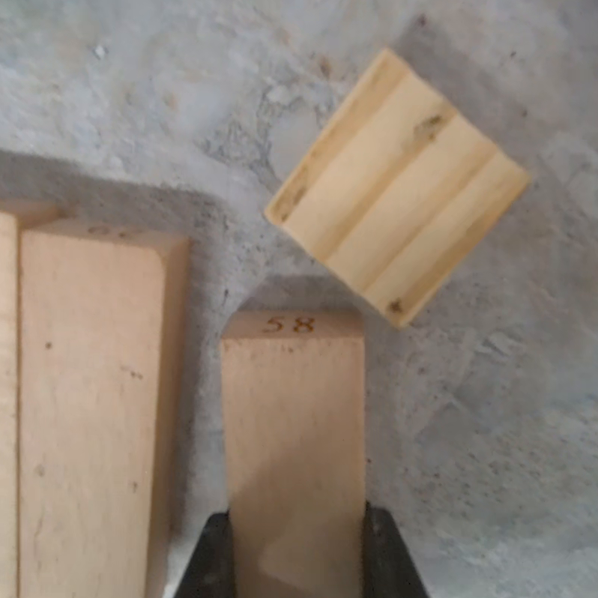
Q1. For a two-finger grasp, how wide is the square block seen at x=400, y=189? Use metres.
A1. My estimate is 0.029 metres.

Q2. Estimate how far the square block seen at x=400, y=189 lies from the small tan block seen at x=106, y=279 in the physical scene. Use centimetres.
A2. Looks like 5.0 centimetres.

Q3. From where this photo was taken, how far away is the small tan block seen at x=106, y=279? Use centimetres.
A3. The small tan block seen at x=106, y=279 sits about 8.3 centimetres away.

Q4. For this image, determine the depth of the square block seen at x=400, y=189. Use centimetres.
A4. Estimated at 7.8 centimetres.

